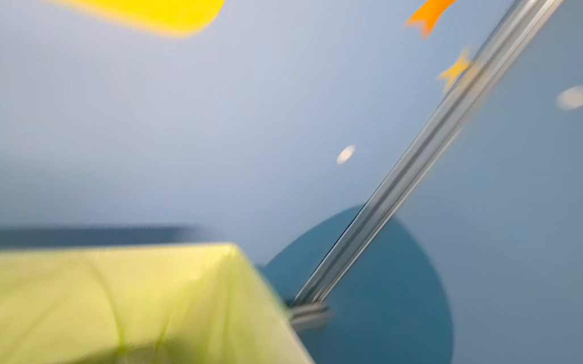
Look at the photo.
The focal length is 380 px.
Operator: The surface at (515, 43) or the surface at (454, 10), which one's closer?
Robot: the surface at (454, 10)
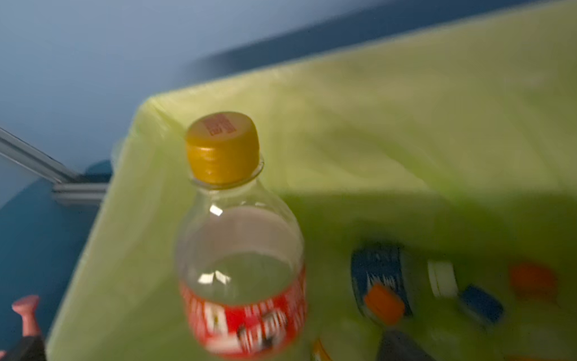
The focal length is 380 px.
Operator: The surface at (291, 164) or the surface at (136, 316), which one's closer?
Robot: the surface at (136, 316)
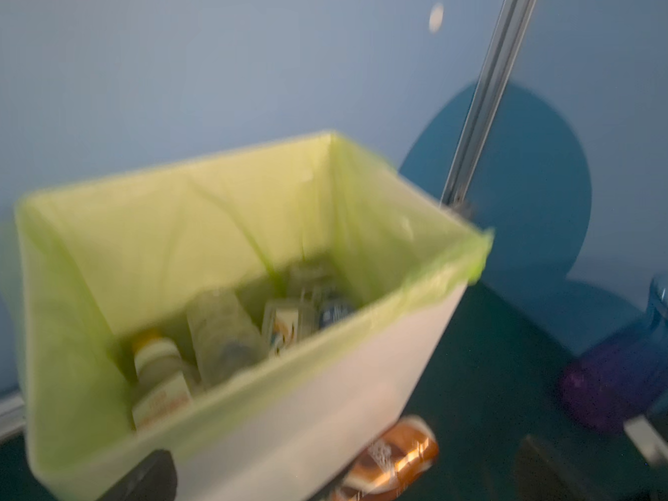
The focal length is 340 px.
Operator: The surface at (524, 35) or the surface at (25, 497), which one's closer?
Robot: the surface at (25, 497)
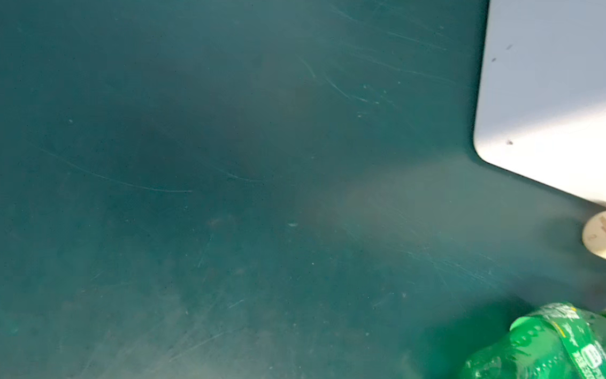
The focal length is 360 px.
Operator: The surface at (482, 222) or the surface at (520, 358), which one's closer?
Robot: the surface at (520, 358)
